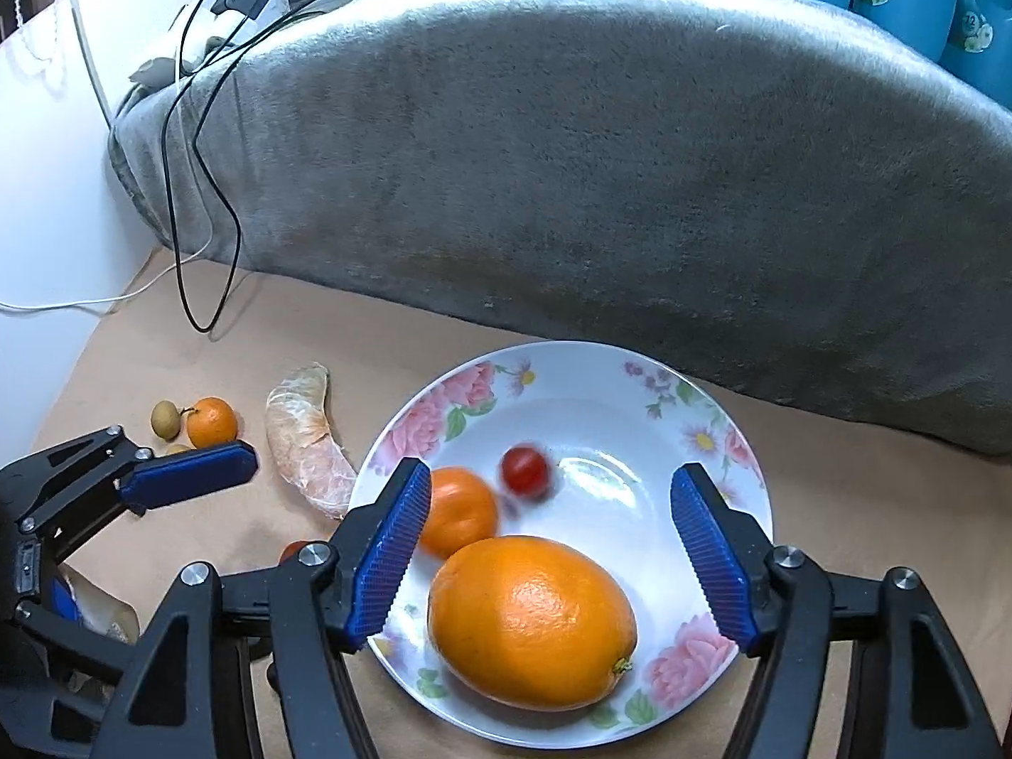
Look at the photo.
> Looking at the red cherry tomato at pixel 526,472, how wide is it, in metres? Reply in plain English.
I'd estimate 0.022 m.
